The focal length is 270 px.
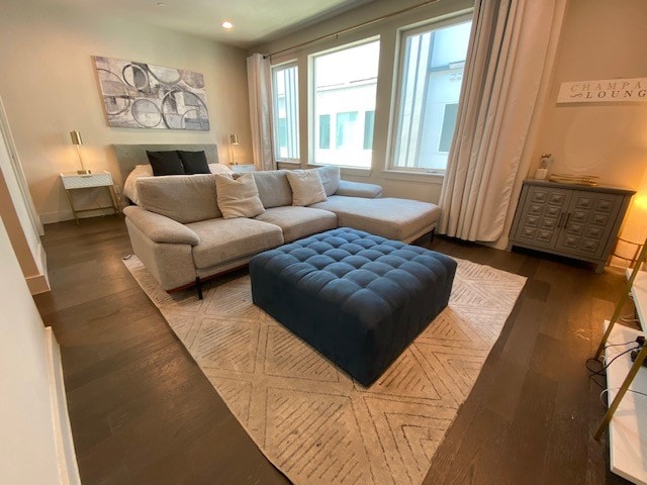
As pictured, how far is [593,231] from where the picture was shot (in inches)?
91.2

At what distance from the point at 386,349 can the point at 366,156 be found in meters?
3.25

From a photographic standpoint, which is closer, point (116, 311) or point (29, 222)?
point (116, 311)

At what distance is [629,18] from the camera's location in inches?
82.7

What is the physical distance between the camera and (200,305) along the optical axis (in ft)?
6.18

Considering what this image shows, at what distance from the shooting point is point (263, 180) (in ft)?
9.25

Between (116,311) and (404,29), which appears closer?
(116,311)

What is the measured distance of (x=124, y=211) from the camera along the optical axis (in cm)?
221

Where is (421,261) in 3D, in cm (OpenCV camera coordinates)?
(58, 11, 162)

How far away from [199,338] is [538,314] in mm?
2172

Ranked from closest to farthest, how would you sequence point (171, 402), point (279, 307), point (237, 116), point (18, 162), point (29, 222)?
point (171, 402) < point (279, 307) < point (29, 222) < point (18, 162) < point (237, 116)

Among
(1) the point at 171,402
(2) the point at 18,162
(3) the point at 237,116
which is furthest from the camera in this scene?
(3) the point at 237,116

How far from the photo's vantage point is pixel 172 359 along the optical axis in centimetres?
144

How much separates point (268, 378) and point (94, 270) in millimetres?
2062

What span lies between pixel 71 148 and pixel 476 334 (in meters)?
5.01

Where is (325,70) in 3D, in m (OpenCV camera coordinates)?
(0.02, -2.66, 4.19)

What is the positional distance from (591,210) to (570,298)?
2.86 feet

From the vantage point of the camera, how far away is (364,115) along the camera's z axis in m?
3.85

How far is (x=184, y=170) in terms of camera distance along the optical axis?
4035mm

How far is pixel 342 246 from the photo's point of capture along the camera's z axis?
6.03ft

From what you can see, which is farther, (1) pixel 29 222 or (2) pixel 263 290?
(1) pixel 29 222

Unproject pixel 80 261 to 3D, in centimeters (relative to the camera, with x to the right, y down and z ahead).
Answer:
(-227, 17, 253)

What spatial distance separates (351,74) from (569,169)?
2.92 m
